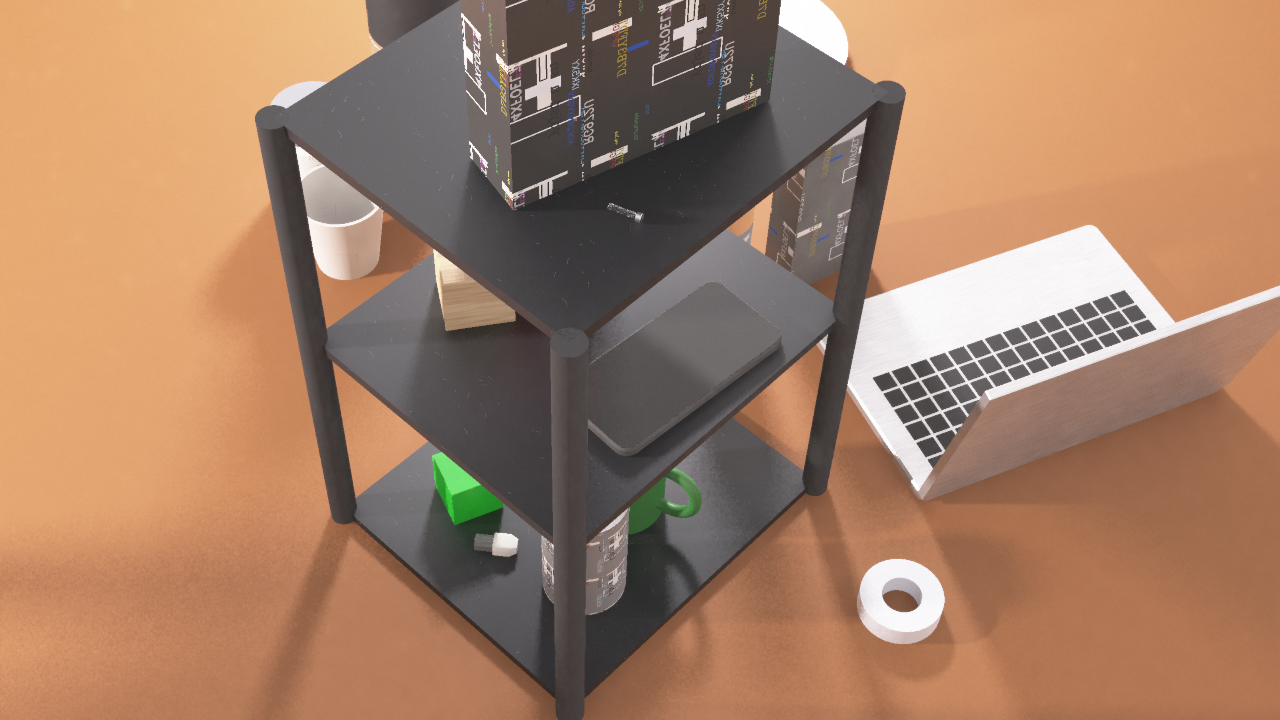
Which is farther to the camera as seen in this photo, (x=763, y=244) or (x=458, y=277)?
(x=763, y=244)

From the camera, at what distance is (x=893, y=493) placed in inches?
57.03

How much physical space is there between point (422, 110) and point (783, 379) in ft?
1.76

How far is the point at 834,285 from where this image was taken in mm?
1592

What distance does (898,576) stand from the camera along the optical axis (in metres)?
1.38

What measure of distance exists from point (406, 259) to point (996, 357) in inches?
21.31

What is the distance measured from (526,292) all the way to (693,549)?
0.46 metres

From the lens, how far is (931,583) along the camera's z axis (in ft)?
4.50

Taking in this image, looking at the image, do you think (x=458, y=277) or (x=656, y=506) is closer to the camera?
(x=458, y=277)

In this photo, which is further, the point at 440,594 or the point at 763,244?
the point at 763,244

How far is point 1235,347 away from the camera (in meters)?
1.42

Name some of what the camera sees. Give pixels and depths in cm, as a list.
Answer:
- bolt (627, 212): 102.9 cm

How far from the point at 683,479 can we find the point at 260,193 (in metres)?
0.55

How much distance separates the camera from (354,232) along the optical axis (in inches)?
59.81

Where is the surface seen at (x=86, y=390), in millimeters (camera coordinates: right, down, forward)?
(-476, 26, 1490)

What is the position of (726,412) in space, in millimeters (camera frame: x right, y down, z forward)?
(61, 37, 1214)

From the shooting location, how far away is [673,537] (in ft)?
4.61

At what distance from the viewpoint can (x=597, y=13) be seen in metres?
0.95
